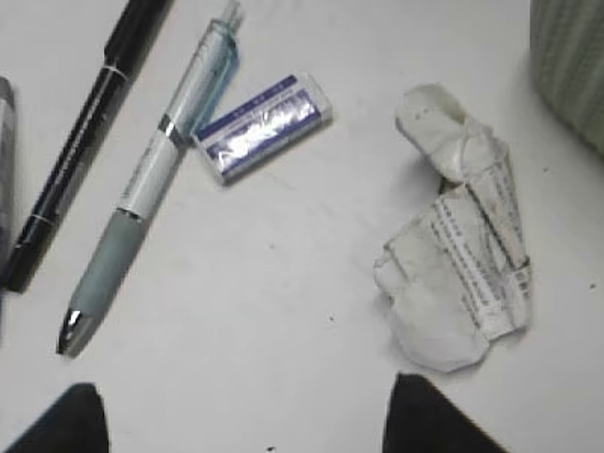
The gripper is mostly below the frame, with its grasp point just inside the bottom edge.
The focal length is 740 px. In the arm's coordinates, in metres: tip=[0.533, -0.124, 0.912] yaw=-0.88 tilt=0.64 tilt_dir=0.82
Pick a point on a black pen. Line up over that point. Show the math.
Black pen: pixel (142, 12)
Going straight down, the gripper lands at: (279, 440)
Gap right in the picture: about -0.048 m
Gap up in the picture: about 0.158 m
Picture right, in the arm's axes = (cos(yaw), sin(yaw)) = (cos(-0.88), sin(-0.88)) = (0.637, -0.771)
Picture up, in the arm's axes = (-sin(yaw), cos(yaw)) = (0.771, 0.637)
Move = gap right * picture right + gap up * picture up = -0.048 * (0.637, -0.771) + 0.158 * (0.771, 0.637) = (0.091, 0.138) m
Target = tip + move = (0.533, -0.124) + (0.091, 0.138) = (0.624, 0.014) m
Length of the move = sqrt(0.091^2 + 0.138^2) = 0.165 m
Lined up before moving (within 0.02 m)? 0.165 >= 0.02, so no
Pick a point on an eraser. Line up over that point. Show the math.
Eraser: pixel (287, 110)
Going straight down, the gripper lands at: (279, 440)
Gap right in the picture: about 0.005 m
Gap up in the picture: about 0.116 m
Picture right, in the arm's axes = (cos(yaw), sin(yaw)) = (cos(-0.88), sin(-0.88)) = (0.637, -0.771)
Picture up, in the arm's axes = (-sin(yaw), cos(yaw)) = (0.771, 0.637)
Move = gap right * picture right + gap up * picture up = 0.005 * (0.637, -0.771) + 0.116 * (0.771, 0.637) = (0.093, 0.070) m
Target = tip + move = (0.533, -0.124) + (0.093, 0.070) = (0.626, -0.054) m
Length of the move = sqrt(0.093^2 + 0.070^2) = 0.116 m
Lined up before moving (within 0.02 m)? 0.116 >= 0.02, so no
